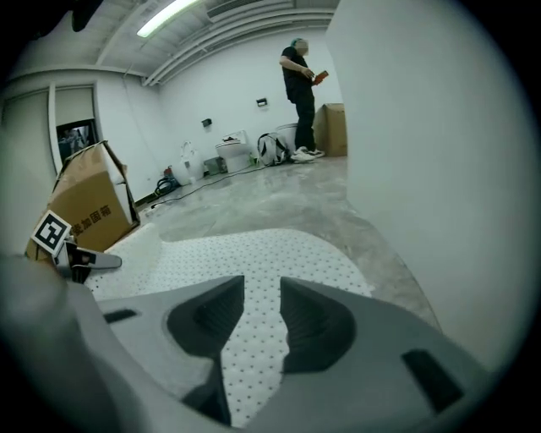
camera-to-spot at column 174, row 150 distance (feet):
8
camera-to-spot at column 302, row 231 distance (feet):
1
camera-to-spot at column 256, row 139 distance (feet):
7
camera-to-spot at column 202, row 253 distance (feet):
1
